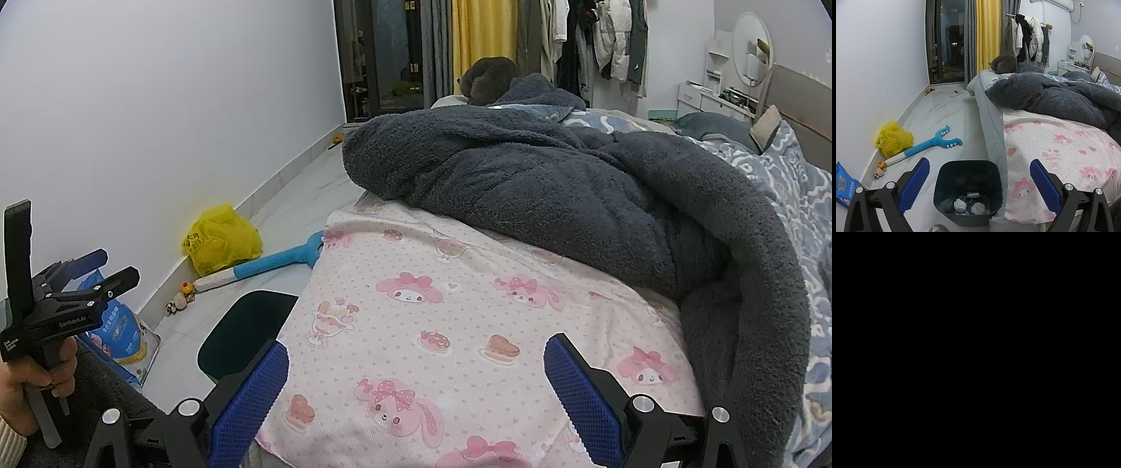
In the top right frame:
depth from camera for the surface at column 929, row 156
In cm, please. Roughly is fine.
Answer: Roughly 84 cm from the viewpoint.
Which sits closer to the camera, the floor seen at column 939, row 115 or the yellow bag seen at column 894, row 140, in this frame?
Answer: Should be the yellow bag.
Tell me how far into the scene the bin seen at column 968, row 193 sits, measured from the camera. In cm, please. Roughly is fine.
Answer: Depth: 55 cm.
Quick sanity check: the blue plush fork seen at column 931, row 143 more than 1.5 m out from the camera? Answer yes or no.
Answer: no
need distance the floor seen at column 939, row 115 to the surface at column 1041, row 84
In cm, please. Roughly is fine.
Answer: About 117 cm, straight-line.
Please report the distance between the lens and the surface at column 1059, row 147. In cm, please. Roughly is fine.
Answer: Approximately 28 cm.
